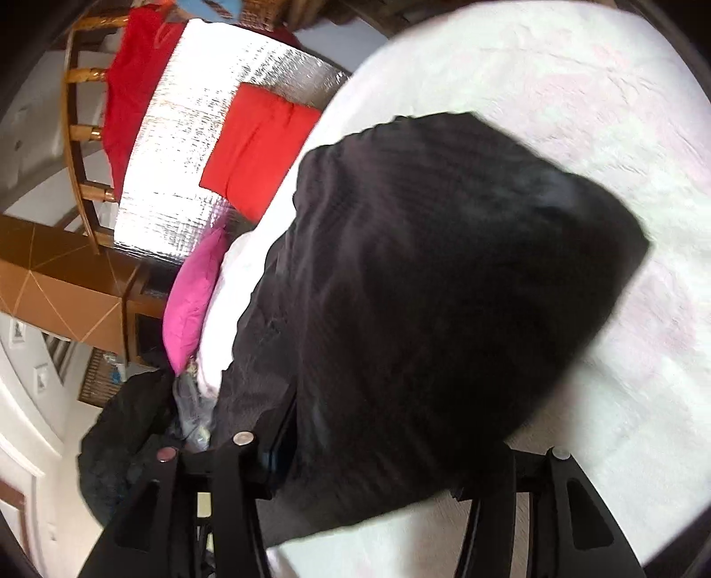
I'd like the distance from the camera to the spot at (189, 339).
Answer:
About 68.4 cm from the camera.
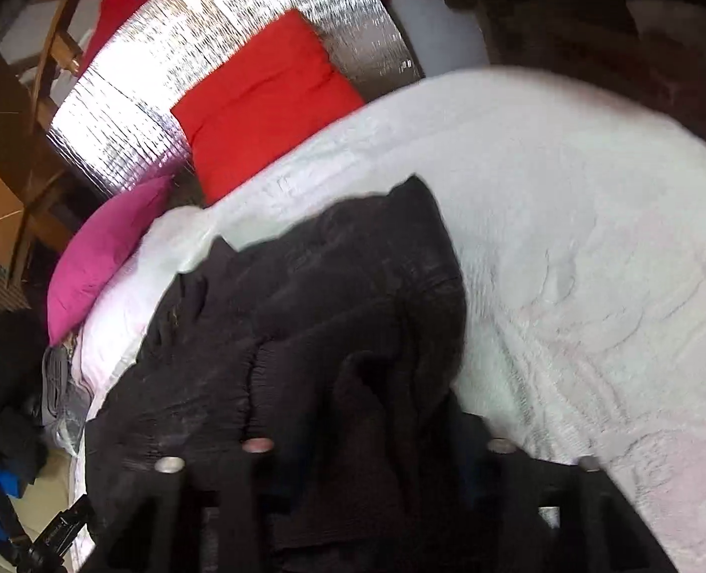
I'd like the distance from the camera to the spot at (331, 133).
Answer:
About 45.3 cm from the camera.
